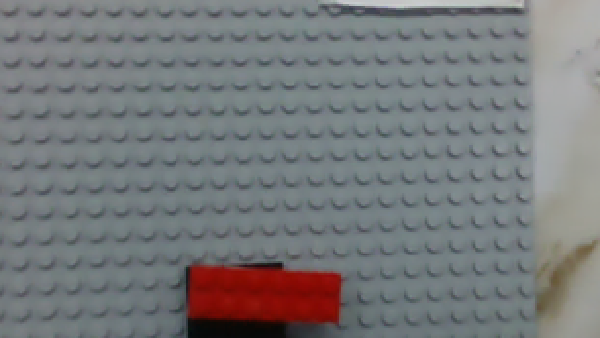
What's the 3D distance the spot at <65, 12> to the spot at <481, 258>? 15.9 cm
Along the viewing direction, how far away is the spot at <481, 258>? 30.2 cm
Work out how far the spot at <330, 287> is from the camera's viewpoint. 27.9 cm
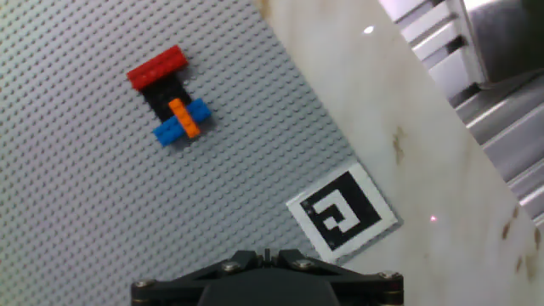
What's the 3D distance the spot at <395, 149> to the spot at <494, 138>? 8.3 cm
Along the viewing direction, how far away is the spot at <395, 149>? 32.7 cm
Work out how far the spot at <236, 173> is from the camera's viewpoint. 32.7 cm
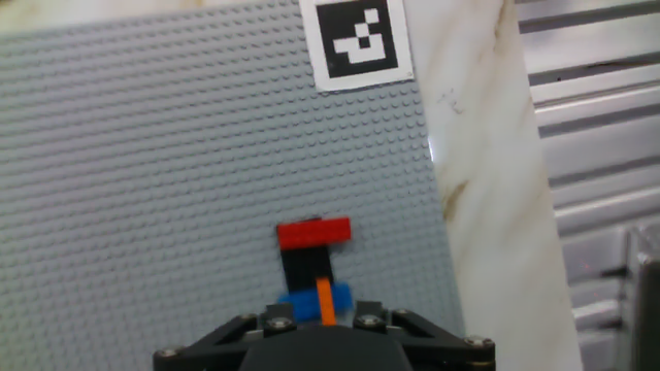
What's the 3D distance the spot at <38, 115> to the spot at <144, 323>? 14.7 cm
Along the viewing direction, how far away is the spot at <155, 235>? 30.4 cm
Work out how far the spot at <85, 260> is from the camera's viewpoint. 29.9 cm
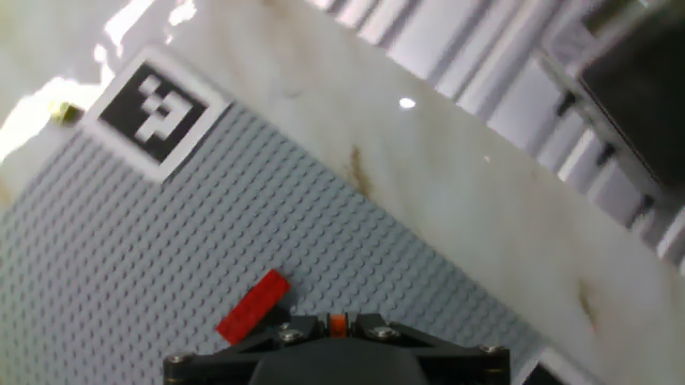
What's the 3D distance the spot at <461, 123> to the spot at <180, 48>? 18.2 cm
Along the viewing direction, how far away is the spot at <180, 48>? 29.6 cm
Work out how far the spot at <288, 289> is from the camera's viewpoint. 29.5 cm
